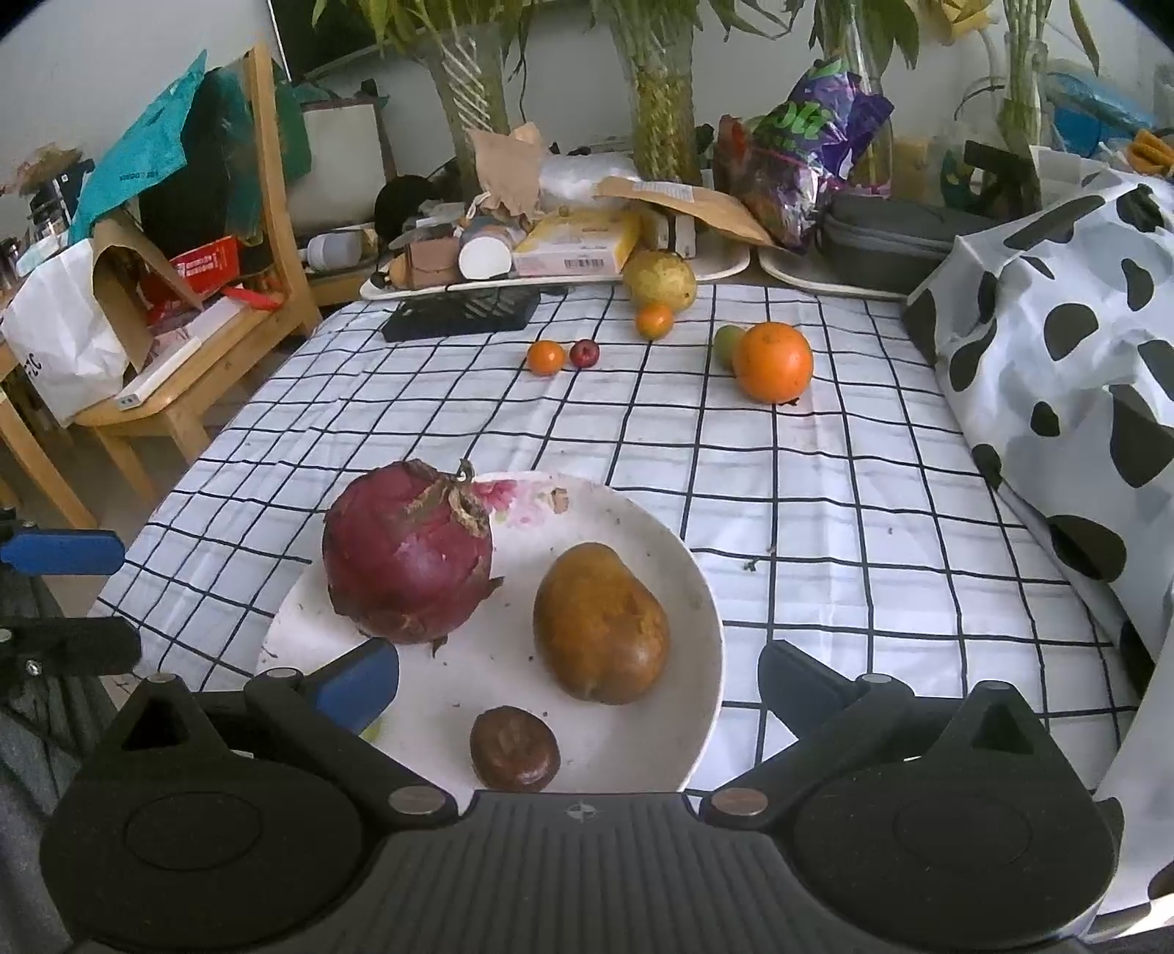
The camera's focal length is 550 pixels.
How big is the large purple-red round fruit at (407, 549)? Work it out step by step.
Real size ≈ 7.6 cm
Edges: (395, 461), (420, 643)
Size in the image = √((420 − 395)² + (643 − 461)²) = 184 px
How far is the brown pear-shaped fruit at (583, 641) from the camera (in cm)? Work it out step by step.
Real size ≈ 4.9 cm
Edges: (550, 672), (646, 586)
Size in the image = √((646 − 550)² + (672 − 586)²) = 129 px
Depth = focal length × real size / size in the image = 550 × 4.9 / 129 = 20.9 cm
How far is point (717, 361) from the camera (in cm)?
38.4
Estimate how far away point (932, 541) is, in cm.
24.6
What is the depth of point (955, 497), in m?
0.26
